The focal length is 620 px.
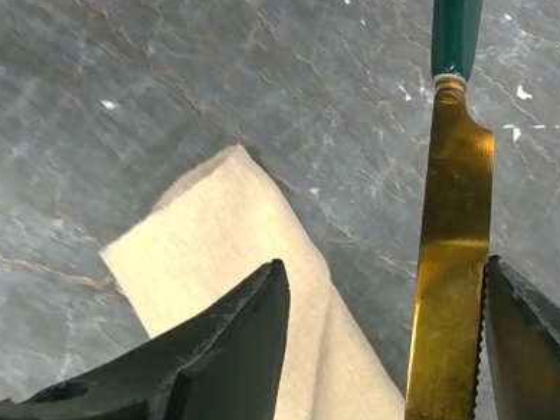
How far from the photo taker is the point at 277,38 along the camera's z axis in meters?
0.323

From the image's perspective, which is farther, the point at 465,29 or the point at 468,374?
the point at 465,29

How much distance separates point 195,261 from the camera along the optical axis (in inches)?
11.18

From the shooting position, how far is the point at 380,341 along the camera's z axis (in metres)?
0.332

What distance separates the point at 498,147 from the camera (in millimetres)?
349

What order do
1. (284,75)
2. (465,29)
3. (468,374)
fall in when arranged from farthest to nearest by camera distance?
(284,75) > (465,29) > (468,374)

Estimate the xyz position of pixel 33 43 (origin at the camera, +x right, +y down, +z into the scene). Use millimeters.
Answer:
(-108, -74, 300)

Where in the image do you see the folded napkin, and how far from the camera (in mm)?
[215, 232], 287 mm

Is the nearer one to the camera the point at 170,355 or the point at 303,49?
the point at 170,355

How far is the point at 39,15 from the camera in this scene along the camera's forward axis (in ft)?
0.988

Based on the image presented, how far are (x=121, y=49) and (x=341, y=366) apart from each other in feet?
0.604

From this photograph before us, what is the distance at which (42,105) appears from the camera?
0.301 meters

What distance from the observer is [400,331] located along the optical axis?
1.099 ft

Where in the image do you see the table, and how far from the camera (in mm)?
(0,74), 298 mm

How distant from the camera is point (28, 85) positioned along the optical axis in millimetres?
300

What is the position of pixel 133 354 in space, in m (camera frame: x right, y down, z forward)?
(-0.021, 0.021, 0.095)

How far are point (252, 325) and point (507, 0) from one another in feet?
1.027

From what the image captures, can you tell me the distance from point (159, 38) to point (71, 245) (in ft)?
0.345

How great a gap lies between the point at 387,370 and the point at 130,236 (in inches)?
6.01

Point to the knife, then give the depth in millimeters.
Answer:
(452, 261), 131 millimeters
